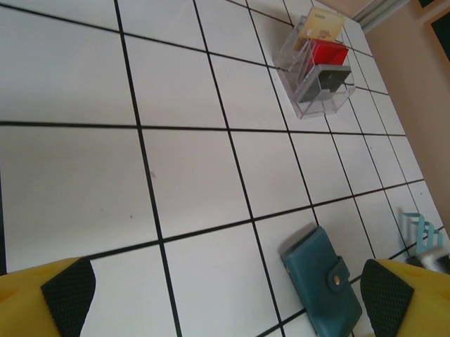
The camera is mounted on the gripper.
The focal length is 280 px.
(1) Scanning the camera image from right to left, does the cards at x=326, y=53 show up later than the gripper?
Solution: no
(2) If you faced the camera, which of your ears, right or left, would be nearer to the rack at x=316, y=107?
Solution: left
